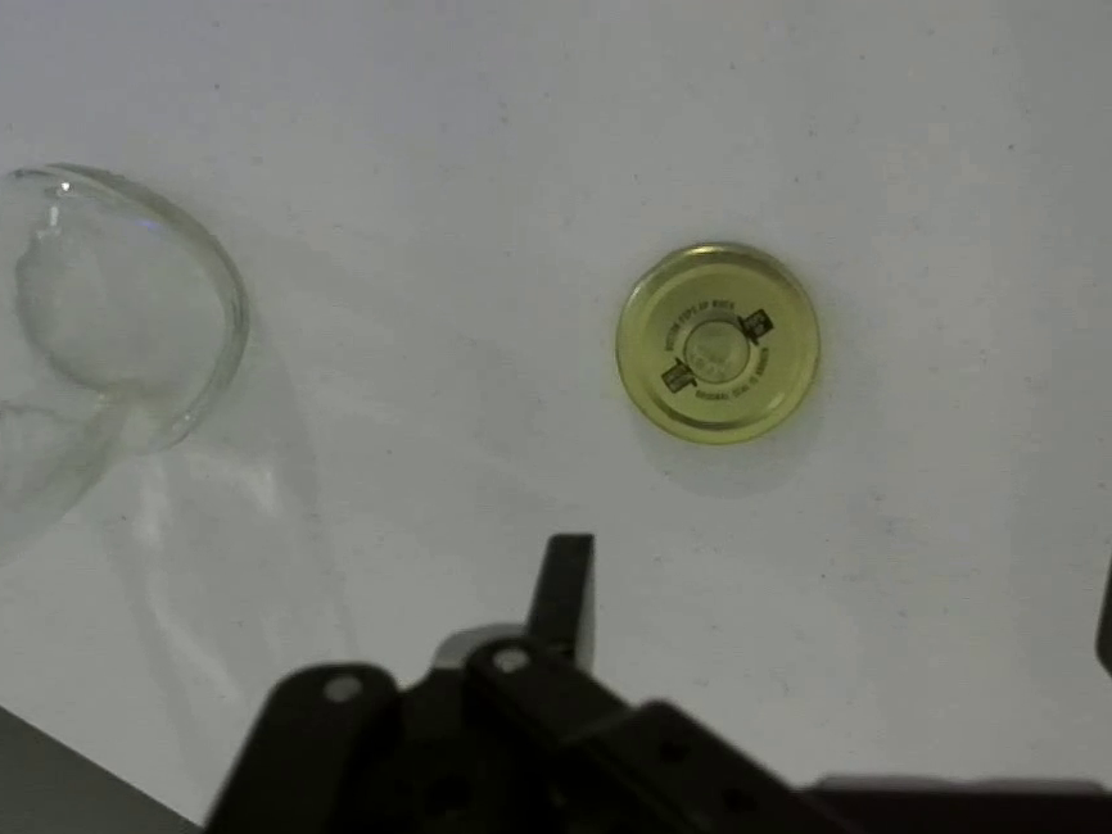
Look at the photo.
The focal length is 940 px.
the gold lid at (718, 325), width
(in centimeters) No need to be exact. 6
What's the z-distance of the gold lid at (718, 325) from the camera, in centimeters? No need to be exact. 30
